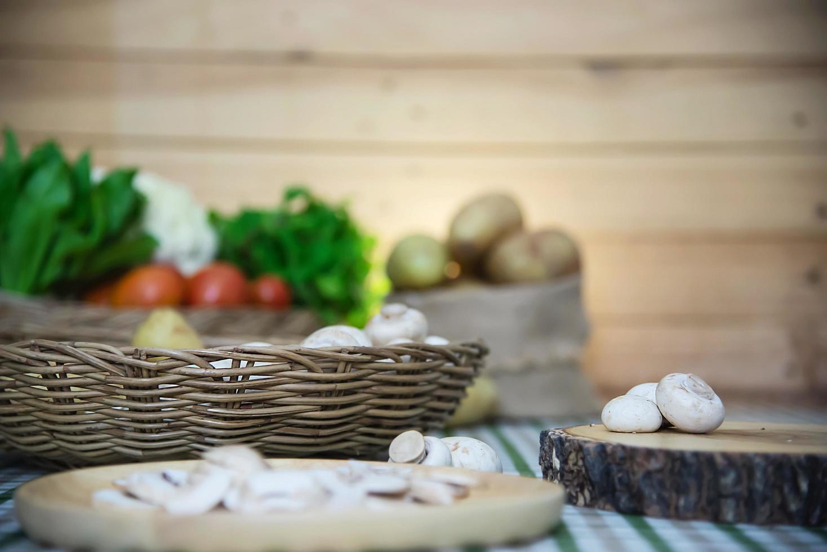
depth of the red tomato located at 150,286
A. 78.5 in
B. 40.4 in
C. 152.6 in
D. 20.8 in
B.
What is the depth value of the white button mushroom located at 419,449?
A. 16.2 in
B. 27.5 in
B.
What is the depth value of the pile of mushrooms located at 278,488?
A. 11.9 in
B. 23.5 in
B.
